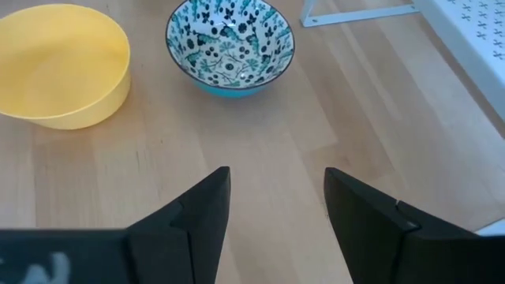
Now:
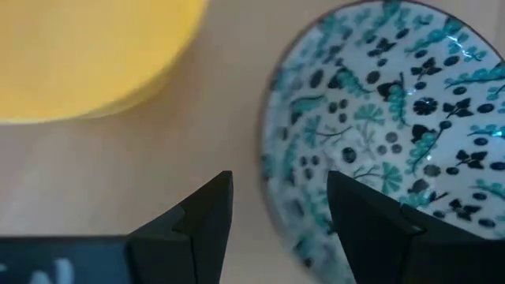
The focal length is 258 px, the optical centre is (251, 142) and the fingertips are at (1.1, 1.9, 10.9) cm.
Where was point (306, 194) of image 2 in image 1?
[220, 88]
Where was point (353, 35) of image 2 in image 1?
[189, 17]
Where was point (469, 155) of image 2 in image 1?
[267, 32]
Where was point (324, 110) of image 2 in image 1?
[205, 55]
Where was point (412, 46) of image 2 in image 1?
[215, 9]
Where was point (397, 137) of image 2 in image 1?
[244, 47]
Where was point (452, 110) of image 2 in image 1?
[250, 22]
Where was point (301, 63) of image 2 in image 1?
[175, 36]
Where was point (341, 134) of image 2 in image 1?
[220, 61]
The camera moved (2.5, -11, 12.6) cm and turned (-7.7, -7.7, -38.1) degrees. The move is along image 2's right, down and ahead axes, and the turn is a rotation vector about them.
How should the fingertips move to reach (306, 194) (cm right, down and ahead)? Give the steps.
Same point in image 1: (220, 88)
Lens distortion: small
Without the rotation = (220, 88) rotated by (7.7, 7.7, 38.1) degrees = (305, 56)
Parallax in y = 56 − 194 = -138 px
Pixels from centre = 56 − 142 = -86 px
Depth = (focal length × move down − pixels from centre × move ahead) / parallax = (258 × (-11) − (-86) × 12.6) / (-138) = (-2838 − (-1083.6)) / (-138) = -1754.4 / (-138) = 12.7 cm
Right of the camera = (x − centre x) × depth / focal length = (306 − 251) × 12.7 / 258 = 2.7 cm
Down from the camera = (y − centre y) × depth / focal length = (194 − 142) × 12.7 / 258 = 2.6 cm
From the fingertips = (right, down, depth) − fingertips = (2.7, 2.6, 12.7) − (1.1, 1.9, 10.9) = (1.6, 0.7, 1.8) cm
If I closed now, would that point be between the fingertips? no
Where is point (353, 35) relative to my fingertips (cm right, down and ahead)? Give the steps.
Same point in image 1: (189, 17)
Lens distortion: small
Without the rotation = (189, 17) rotated by (7.7, 7.7, 38.1) degrees = (327, -28)
Parallax in y = -28 − 35 = -63 px
Pixels from centre = -28 − 142 = -170 px
Depth = (focal length × move down − pixels from centre × move ahead) / parallax = (258 × (-11) − (-170) × 12.6) / (-63) = (-2838 − (-2142)) / (-63) = -696 / (-63) = 11.0 cm
Right of the camera = (x − centre x) × depth / focal length = (353 − 251) × 11.0 / 258 = 4.3 cm
Down from the camera = (y − centre y) × depth / focal length = (35 − 142) × 11.0 / 258 = -4.6 cm
From the fingertips = (right, down, depth) − fingertips = (4.3, -4.6, 11.0) − (1.1, 1.9, 10.9) = (3.2, -6.5, 0.1) cm
If I closed now, would that point be between the fingertips? no
